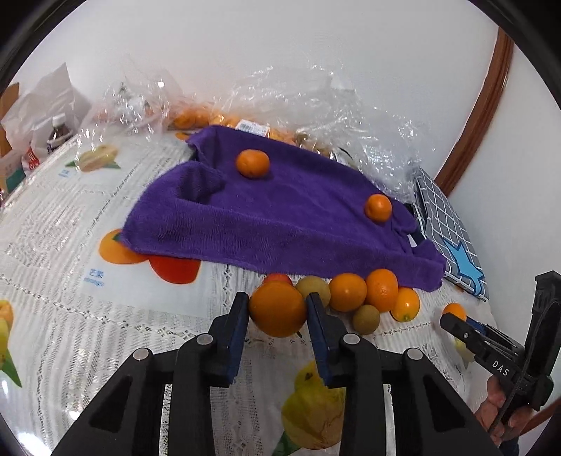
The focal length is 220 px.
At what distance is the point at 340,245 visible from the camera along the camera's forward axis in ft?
0.569

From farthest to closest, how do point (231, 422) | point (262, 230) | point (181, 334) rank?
point (262, 230)
point (181, 334)
point (231, 422)

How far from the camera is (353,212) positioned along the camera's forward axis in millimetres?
291

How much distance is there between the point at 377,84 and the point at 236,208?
0.486m

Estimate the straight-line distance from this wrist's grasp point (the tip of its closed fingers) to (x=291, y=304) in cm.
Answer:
2.6

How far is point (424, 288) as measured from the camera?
0.775 ft

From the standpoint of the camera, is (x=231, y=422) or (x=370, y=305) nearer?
(x=231, y=422)

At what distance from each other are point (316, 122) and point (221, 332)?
424mm

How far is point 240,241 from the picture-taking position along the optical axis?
15.5 cm

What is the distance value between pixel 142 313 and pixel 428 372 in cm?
14.9

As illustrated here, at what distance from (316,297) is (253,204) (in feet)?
0.453

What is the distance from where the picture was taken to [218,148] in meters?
0.265

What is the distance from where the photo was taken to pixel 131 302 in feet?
0.361

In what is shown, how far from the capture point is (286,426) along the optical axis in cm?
9.1

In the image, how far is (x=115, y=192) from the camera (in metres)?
0.165

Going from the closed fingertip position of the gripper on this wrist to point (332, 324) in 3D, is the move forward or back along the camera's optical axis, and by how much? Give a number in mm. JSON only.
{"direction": "back", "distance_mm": 43}

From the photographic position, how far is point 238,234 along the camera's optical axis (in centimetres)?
15.3

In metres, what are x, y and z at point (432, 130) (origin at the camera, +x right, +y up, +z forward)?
(0.471, 0.344, 0.460)

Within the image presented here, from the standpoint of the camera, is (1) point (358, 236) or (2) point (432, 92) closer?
(1) point (358, 236)

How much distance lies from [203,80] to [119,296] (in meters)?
0.453

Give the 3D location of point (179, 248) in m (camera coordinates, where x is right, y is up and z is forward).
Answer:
(-0.072, -0.003, 0.147)

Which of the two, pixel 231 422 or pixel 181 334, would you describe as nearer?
pixel 231 422

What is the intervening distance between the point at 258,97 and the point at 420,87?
17.70 inches

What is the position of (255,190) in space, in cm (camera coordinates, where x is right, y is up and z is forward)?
(-2.5, 6.0, 23.9)

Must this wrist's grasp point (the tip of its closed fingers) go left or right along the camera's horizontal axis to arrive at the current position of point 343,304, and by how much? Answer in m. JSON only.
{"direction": "right", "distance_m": 0.050}

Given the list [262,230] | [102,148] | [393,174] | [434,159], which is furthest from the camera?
[434,159]

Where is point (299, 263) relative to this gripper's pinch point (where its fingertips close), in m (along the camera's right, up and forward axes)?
(0.019, 0.018, 0.043)
